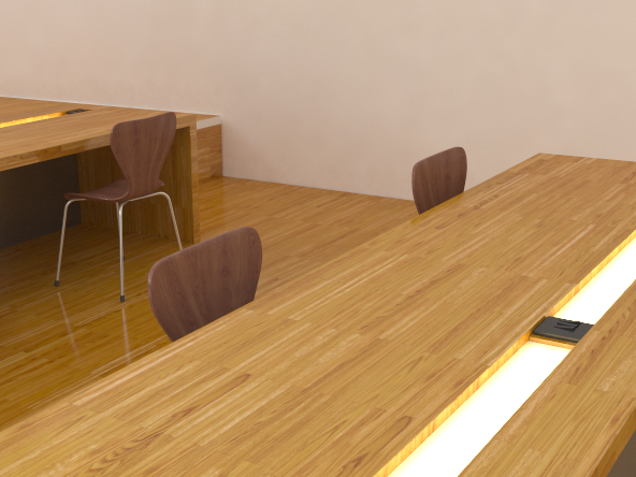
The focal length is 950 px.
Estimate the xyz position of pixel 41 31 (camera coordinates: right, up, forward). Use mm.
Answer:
(-1881, 1407, 6387)

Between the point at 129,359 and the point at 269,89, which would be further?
the point at 269,89

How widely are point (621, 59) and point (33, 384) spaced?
3093 millimetres

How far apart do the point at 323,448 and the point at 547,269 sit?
0.96 meters

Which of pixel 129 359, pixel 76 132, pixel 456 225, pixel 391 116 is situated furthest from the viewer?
pixel 391 116

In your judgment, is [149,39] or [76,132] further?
[149,39]

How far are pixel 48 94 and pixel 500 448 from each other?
572 cm

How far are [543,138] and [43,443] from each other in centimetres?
389

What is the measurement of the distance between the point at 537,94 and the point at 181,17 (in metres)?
2.23

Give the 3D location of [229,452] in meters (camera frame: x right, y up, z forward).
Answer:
(-0.12, -0.30, 1.32)

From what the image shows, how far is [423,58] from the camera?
505cm

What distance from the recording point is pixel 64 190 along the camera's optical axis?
4667 millimetres

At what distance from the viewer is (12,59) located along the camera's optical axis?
6595 millimetres

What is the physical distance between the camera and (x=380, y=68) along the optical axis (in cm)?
519

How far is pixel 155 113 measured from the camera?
4352mm

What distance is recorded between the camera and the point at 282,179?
568 centimetres

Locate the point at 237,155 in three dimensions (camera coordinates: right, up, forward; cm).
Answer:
(-49, 51, 580)

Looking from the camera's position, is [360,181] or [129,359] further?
[360,181]

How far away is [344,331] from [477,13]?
3427 mm

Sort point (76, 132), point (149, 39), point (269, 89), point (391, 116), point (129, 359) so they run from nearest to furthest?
point (129, 359) → point (76, 132) → point (391, 116) → point (269, 89) → point (149, 39)

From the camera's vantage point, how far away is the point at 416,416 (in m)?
1.43

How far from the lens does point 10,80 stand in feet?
21.8

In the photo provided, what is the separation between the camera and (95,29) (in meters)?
6.14
